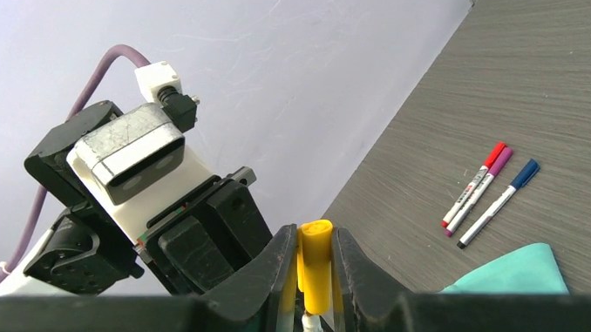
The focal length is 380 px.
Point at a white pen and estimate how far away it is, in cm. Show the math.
Pixel: (532, 167)
Endpoints: (460, 247), (536, 162)
Size in pixels = sqrt((536 - 460)^2 + (247 - 162)^2) = 114 px
Actual size ≈ 13.8 cm
Distance = focal length * actual size / size in pixels = 380 * 13.8 / 114 = 46.0 cm
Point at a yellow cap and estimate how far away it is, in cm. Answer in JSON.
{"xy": [315, 229], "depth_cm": 14.5}
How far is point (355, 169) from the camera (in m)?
0.815
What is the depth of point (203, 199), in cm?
20.7
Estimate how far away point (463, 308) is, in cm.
3.3
